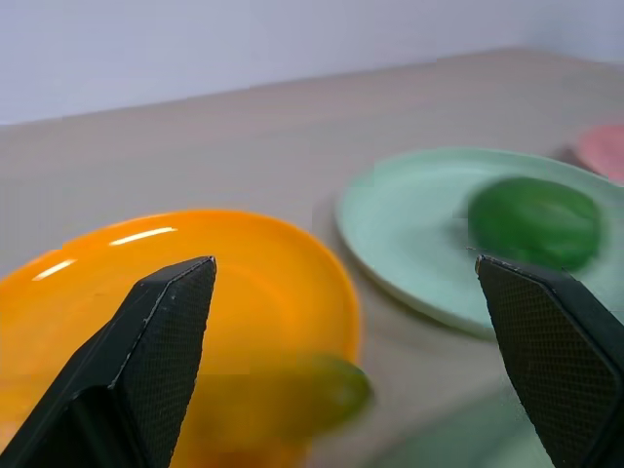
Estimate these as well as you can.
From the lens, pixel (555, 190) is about 21.2 centimetres away.
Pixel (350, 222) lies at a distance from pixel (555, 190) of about 12.3 centimetres.
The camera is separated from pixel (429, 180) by 32.4 centimetres.
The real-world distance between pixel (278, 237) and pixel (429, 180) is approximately 14.7 centimetres.
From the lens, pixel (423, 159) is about 33.7 centimetres away.
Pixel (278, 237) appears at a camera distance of 25.4 centimetres.
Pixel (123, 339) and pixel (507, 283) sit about 8.0 centimetres from each other.
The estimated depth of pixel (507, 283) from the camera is 8.8 centimetres.
